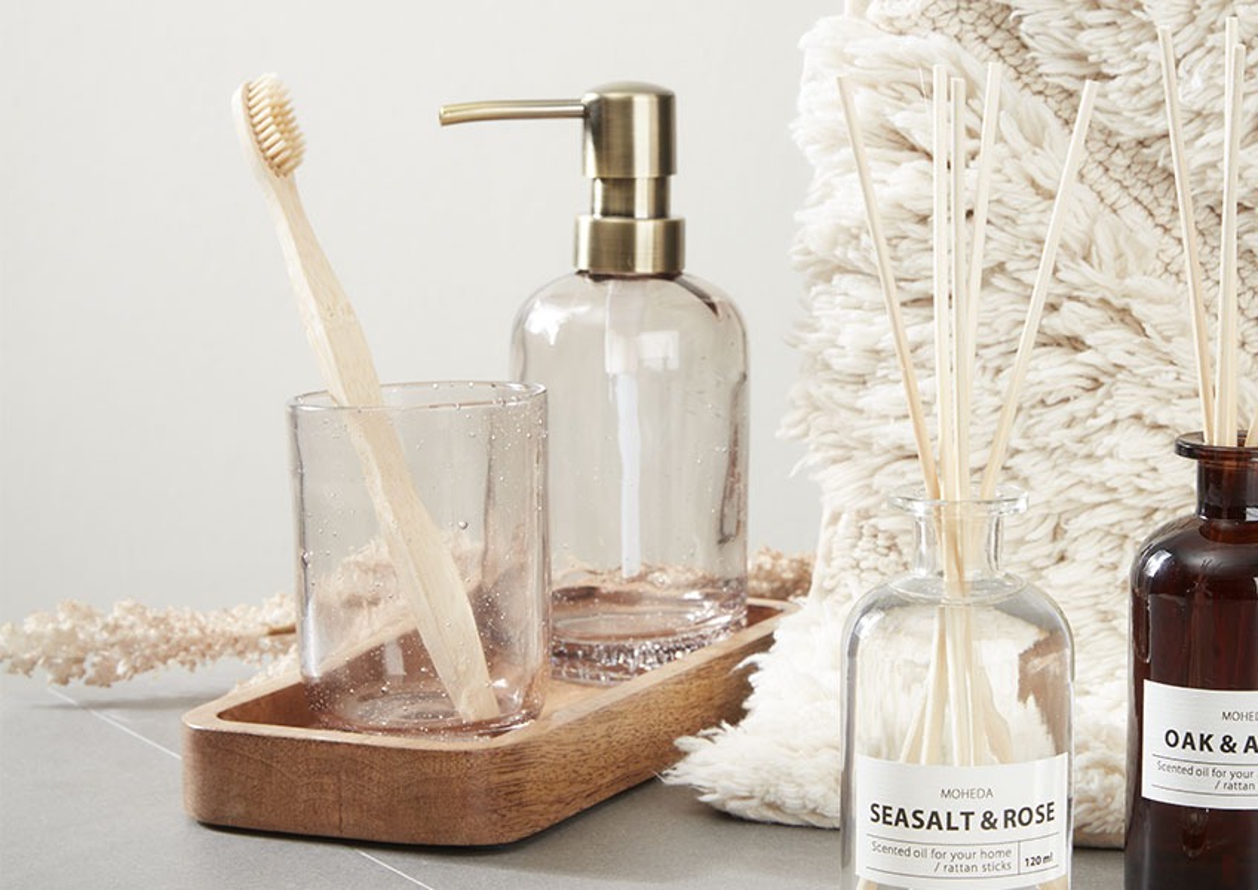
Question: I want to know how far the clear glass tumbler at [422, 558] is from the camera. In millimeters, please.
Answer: 726mm

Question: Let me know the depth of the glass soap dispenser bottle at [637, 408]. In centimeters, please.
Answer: 83.0cm

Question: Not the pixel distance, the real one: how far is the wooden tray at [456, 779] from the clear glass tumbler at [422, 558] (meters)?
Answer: 0.061m

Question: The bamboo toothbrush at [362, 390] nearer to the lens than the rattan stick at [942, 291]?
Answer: No

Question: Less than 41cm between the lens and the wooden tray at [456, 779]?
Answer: No

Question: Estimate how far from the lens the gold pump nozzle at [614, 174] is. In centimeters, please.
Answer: 80.1cm

